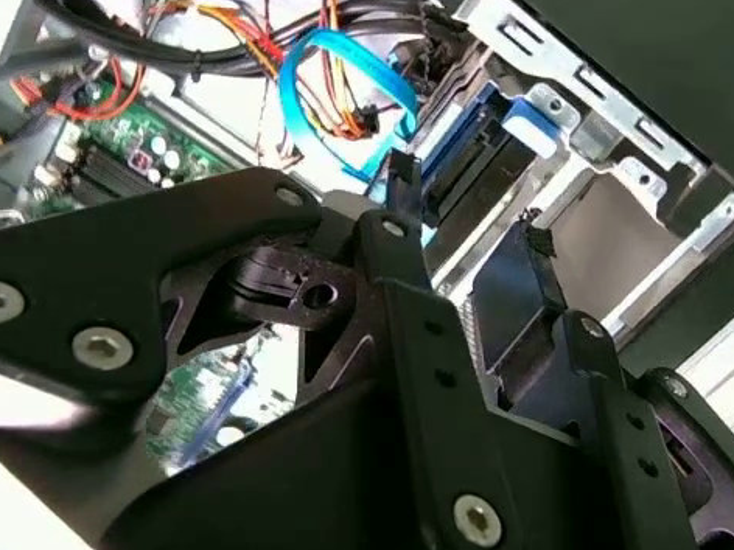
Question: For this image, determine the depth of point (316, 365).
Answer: Approx. 11.1 cm.

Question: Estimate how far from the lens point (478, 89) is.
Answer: Approx. 19.3 cm.

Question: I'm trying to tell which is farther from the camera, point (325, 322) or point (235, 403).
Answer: Point (235, 403).

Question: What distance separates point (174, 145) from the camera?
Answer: Approx. 34.8 cm.

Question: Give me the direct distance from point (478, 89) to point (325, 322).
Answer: Approx. 11.4 cm.

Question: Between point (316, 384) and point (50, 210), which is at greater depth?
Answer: Point (50, 210).

